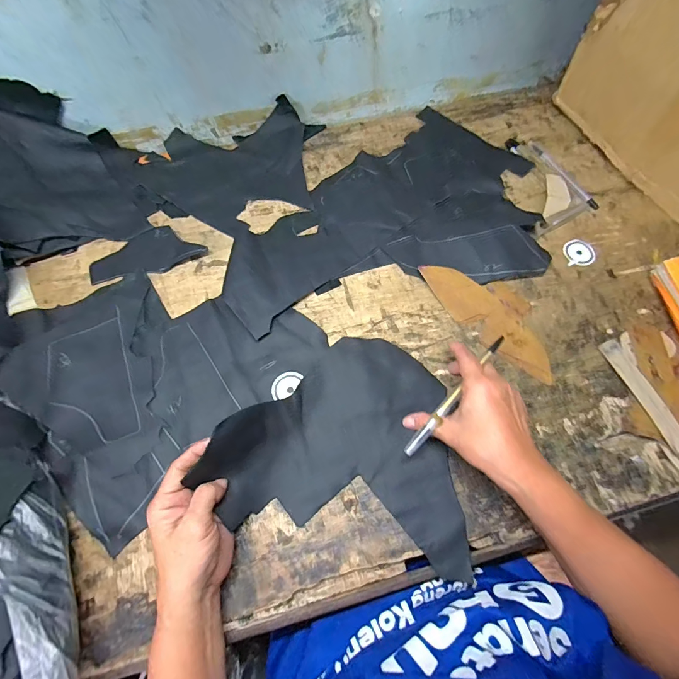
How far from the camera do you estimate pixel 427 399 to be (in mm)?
385

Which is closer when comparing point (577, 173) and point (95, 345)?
point (95, 345)

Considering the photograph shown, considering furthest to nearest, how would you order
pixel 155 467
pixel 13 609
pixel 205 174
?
pixel 205 174 > pixel 155 467 > pixel 13 609

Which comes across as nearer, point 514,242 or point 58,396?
point 58,396

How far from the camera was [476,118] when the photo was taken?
0.579 meters

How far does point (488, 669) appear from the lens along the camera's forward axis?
0.231 meters

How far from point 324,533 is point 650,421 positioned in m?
0.355

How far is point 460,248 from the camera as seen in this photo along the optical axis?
17.99 inches

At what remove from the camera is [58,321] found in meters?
0.415

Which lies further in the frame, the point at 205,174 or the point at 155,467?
the point at 205,174

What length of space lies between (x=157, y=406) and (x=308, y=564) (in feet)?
0.725

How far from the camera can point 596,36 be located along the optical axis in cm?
45.9

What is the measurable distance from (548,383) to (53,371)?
54.3 centimetres

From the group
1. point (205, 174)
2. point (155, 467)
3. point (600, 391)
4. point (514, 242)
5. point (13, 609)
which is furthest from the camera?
point (205, 174)

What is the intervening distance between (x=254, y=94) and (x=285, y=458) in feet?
1.688

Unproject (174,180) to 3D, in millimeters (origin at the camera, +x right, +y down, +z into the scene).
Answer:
(-240, -231, 513)

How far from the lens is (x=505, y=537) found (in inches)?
13.12

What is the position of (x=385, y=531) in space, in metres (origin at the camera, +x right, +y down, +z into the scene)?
(0.043, 0.181, 0.333)

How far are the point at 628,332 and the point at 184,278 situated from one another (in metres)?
0.543

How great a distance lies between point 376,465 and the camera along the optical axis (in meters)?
0.355

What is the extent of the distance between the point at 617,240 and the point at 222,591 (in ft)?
2.006

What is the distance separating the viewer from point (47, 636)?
25.7 centimetres

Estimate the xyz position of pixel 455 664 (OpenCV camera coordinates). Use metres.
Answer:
(0.081, 0.226, 0.246)
